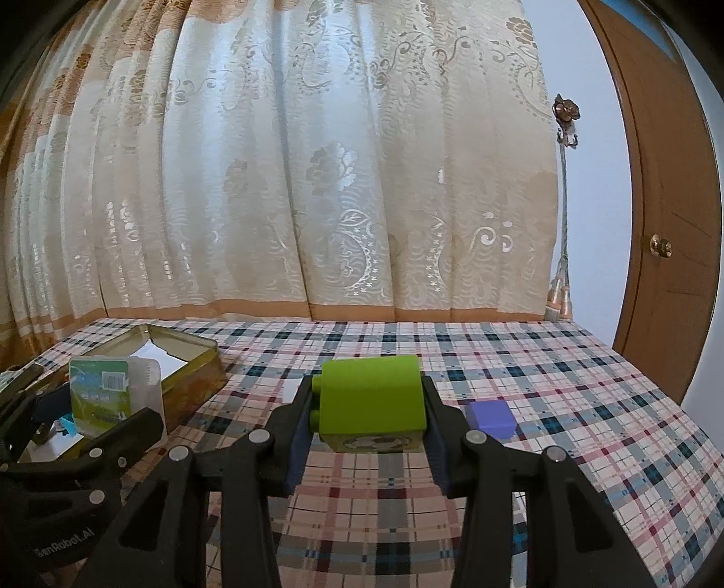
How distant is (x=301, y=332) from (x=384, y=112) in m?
0.40

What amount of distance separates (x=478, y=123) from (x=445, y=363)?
373mm

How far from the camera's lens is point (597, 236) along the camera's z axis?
452 mm

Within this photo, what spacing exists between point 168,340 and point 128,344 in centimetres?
7.8

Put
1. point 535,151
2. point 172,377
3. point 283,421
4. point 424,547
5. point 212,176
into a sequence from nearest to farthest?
point 283,421, point 424,547, point 172,377, point 535,151, point 212,176

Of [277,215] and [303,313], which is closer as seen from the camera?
[277,215]

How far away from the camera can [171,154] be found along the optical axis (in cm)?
36.8

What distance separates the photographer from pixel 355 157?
1.256ft

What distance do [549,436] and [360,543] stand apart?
0.643ft

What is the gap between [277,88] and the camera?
344mm

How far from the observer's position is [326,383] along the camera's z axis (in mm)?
101

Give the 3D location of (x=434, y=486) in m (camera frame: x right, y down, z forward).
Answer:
(0.052, 0.131, 0.175)

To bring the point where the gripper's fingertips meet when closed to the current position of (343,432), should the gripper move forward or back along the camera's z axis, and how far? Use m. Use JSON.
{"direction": "back", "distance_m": 0.041}

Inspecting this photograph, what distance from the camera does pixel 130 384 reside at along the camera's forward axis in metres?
0.10

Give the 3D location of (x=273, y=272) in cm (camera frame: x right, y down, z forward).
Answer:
(-15.9, -6.8, 46.6)

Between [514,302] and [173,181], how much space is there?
26.81 inches

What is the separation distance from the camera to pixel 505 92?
0.31m

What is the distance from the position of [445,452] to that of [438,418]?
0.051ft

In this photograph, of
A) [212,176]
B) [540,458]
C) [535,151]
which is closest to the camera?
[540,458]

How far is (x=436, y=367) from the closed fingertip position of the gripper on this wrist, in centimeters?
23.3

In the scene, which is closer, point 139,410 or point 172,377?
point 139,410

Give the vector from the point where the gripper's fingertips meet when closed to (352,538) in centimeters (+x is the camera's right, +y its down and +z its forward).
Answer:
(-0.9, 11.0, 0.6)

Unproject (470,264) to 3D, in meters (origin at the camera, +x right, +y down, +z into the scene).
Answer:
(0.176, -0.079, 0.436)

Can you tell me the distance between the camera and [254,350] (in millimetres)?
390

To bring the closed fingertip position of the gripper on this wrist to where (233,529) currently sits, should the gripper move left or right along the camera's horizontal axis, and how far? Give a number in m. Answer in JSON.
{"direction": "left", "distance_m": 0.029}

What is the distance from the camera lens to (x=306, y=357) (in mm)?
373

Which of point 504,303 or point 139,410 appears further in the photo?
point 504,303
